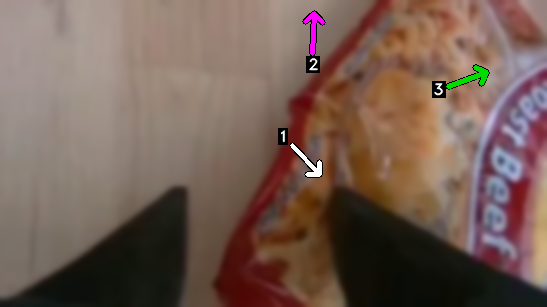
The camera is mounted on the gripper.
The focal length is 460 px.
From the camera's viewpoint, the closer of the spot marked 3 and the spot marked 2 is the spot marked 3.
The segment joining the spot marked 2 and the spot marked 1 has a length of 7.7 centimeters.
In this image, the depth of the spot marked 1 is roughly 10.4 centimeters.
